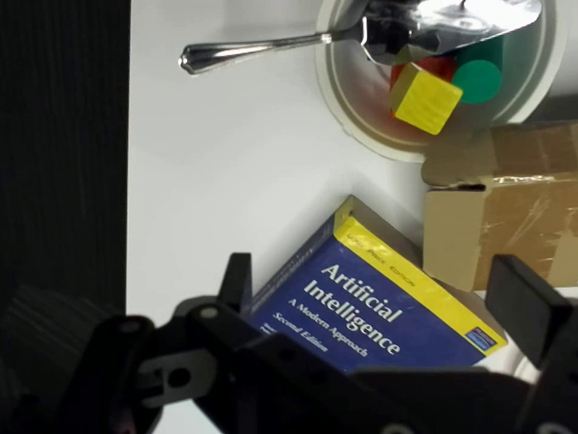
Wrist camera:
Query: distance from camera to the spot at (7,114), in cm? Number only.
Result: 135.3
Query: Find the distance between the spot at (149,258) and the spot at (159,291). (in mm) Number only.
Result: 44
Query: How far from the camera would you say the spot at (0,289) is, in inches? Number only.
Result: 67.1
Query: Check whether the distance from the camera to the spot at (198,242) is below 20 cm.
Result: No.
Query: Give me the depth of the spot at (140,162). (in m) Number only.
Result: 0.418
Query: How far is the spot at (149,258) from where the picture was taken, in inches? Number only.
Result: 18.5
